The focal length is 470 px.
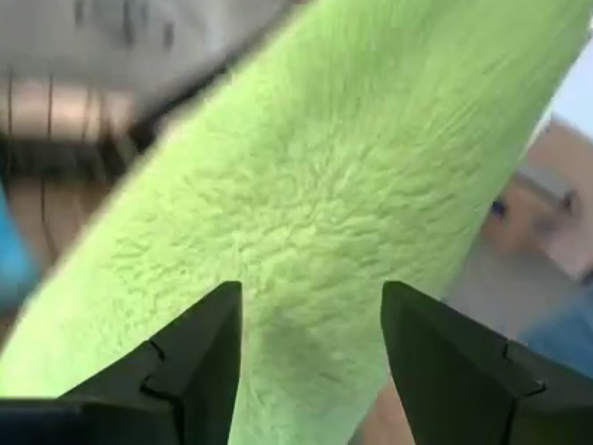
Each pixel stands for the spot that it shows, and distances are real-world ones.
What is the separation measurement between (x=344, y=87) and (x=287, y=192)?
31 millimetres

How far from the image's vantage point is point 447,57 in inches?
4.89

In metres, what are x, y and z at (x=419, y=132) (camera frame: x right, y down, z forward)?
(0.032, -0.023, 0.124)

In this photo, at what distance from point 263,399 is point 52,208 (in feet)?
1.095

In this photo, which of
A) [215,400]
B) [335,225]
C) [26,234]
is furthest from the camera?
[26,234]

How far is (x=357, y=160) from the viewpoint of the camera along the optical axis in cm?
12.3

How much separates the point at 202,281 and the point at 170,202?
0.90 inches

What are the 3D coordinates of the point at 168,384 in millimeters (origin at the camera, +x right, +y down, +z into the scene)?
(-17, 21, 60)

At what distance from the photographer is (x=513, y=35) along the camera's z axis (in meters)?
0.124

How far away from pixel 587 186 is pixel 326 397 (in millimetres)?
3108

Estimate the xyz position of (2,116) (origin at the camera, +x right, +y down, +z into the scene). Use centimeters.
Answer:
(-26.2, -9.4, 40.4)

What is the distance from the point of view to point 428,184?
0.124 metres

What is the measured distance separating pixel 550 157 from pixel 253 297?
3.161 m

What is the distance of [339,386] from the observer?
0.123 m

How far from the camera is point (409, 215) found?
123 millimetres

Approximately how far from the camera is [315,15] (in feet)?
0.391

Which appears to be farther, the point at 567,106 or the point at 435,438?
the point at 567,106

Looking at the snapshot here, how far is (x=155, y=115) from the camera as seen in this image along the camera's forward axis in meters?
0.429

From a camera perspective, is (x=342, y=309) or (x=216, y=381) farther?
(x=342, y=309)

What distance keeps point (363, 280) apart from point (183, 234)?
4.9 cm

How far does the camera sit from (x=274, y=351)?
120mm

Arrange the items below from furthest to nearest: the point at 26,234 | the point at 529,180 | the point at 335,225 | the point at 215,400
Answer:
the point at 529,180
the point at 26,234
the point at 335,225
the point at 215,400

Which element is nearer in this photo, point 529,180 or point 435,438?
point 435,438
